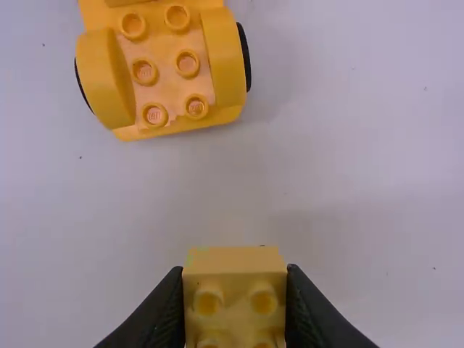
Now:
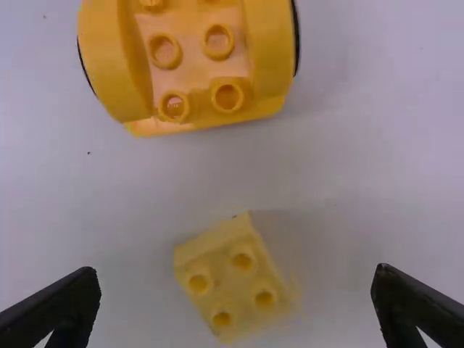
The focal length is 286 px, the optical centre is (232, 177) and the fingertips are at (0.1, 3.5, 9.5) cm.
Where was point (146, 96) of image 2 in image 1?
[131, 107]
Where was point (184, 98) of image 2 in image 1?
[161, 109]
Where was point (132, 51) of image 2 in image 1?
[119, 74]
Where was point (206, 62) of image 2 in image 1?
[178, 80]
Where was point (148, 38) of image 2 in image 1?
[132, 62]
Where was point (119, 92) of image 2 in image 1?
[109, 104]
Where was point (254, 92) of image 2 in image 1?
[217, 103]
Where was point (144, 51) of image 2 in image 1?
[128, 72]
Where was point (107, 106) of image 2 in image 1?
[100, 118]
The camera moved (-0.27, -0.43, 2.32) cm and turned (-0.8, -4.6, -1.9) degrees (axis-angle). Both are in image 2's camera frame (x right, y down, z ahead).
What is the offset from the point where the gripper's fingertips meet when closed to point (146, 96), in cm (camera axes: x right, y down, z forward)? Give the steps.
Match in image 1: (131, 107)
Lens distortion: small
With the camera's turn undone = (131, 107) rotated by (0.8, 4.6, 1.9) degrees = (158, 102)
Shift in x = 158 - 146 = 12 px
Pixels from centre = 158 - 232 = -74 px
Depth = (focal length * move right - pixels from centre * move ahead) / shift = (286 * (-0.27) - (-74) * 2.32) / 12 = (-77.22 - (-171.68)) / 12 = 94.46 / 12 = 7.9 cm
Right of the camera = (x - centre x) * depth / focal length = (146 - 232) * 7.9 / 286 = -2.4 cm
Down from the camera = (y - centre y) * depth / focal length = (96 - 177) * 7.9 / 286 = -2.2 cm
From the fingertips = (right, down, depth) - fingertips = (-2.4, -2.2, 7.9) - (0.1, 3.5, 9.5) = (-2.5, -5.7, -1.6) cm
Between the fingers? no
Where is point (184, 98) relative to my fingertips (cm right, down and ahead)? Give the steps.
Match in image 1: (161, 109)
Lens distortion: small
With the camera's turn undone = (161, 109) rotated by (0.8, 4.6, 1.9) degrees = (187, 104)
Shift in y = 104 - 98 = 6 px, too small to triangulate
Depth by eye ~ 8.3 cm
Right of the camera = (x - centre x) * depth / focal length = (184 - 232) * 8.3 / 286 = -1.4 cm
Down from the camera = (y - centre y) * depth / focal length = (98 - 177) * 8.3 / 286 = -2.3 cm
From the fingertips = (right, down, depth) - fingertips = (-1.4, -2.3, 8.3) - (0.1, 3.5, 9.5) = (-1.5, -5.8, -1.2) cm
Between the fingers? no
